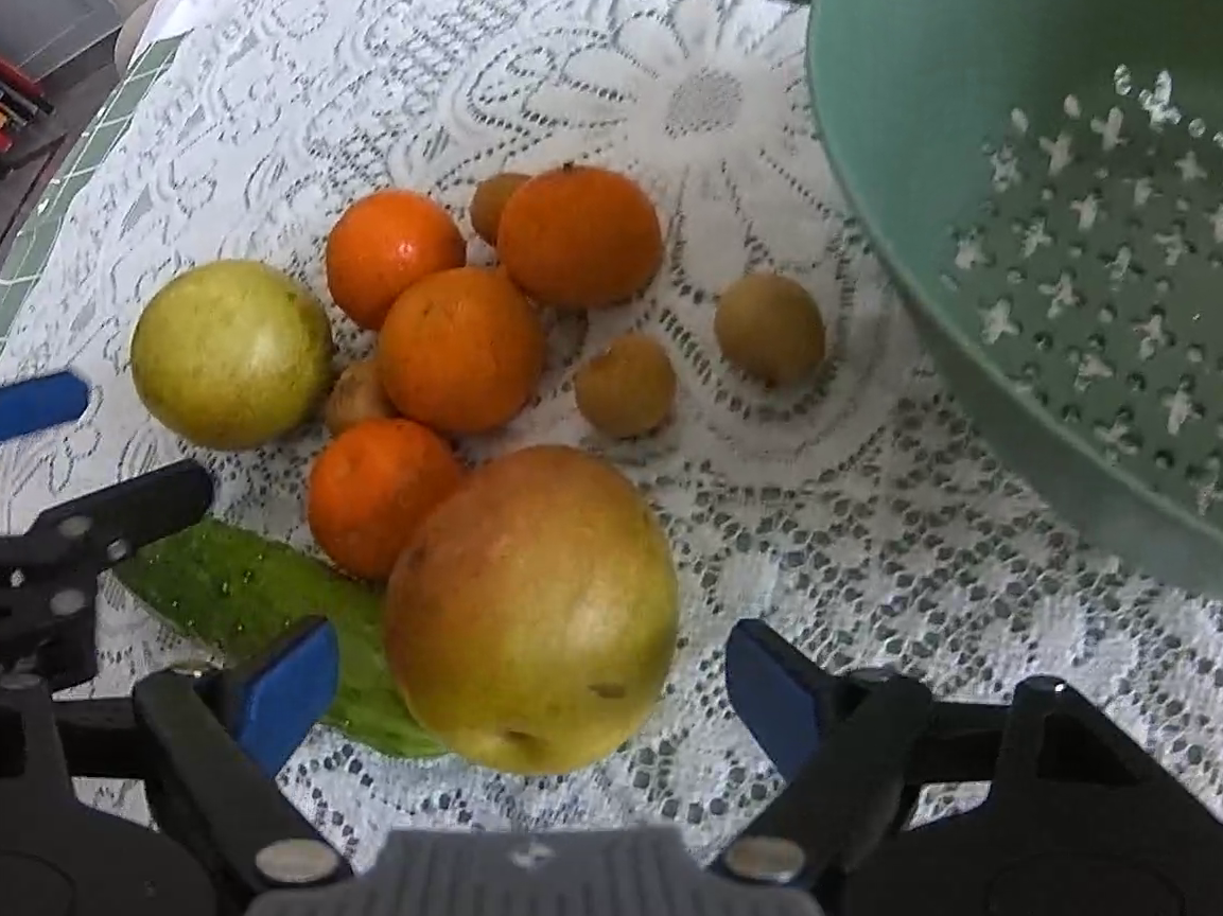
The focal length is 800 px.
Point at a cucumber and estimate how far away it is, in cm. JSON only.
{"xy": [229, 587], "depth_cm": 19.6}
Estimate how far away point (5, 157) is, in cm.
211.6
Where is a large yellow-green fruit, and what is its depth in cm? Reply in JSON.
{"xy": [530, 601], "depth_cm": 13.2}
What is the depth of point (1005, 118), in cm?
17.5
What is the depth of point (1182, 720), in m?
0.116
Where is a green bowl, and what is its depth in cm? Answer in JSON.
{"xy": [1102, 99], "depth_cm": 16.9}
